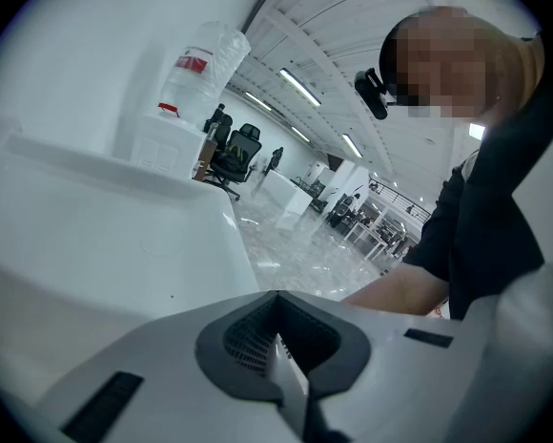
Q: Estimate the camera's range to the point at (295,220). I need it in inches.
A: about 134.5 inches
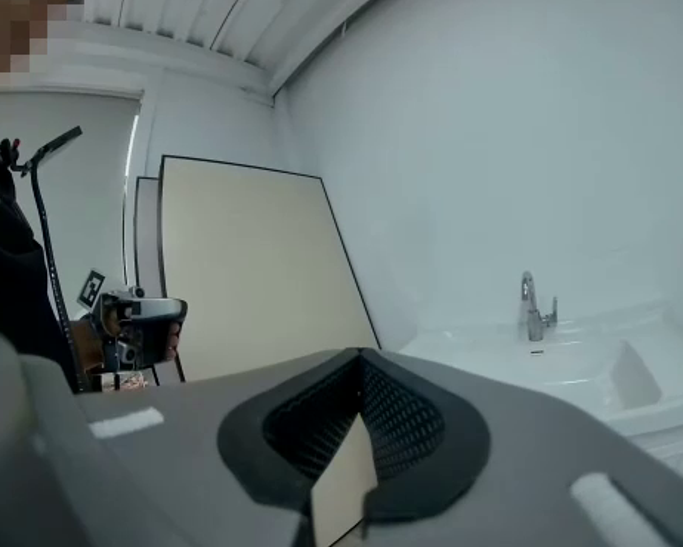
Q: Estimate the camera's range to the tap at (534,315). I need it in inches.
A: about 24.8 inches
